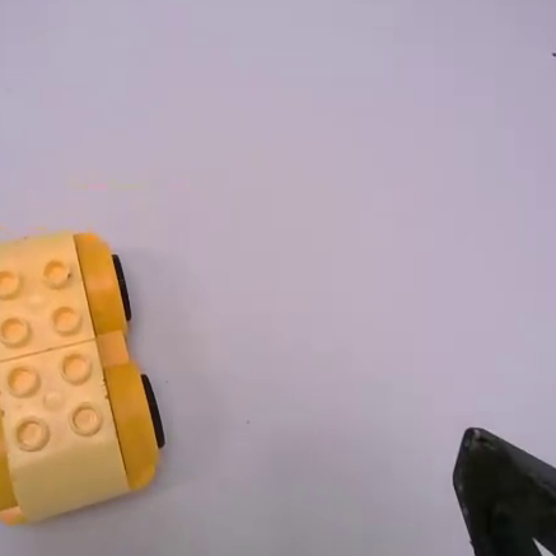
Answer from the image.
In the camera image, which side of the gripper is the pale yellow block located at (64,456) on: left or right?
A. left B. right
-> A
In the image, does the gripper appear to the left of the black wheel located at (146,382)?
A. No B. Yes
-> A
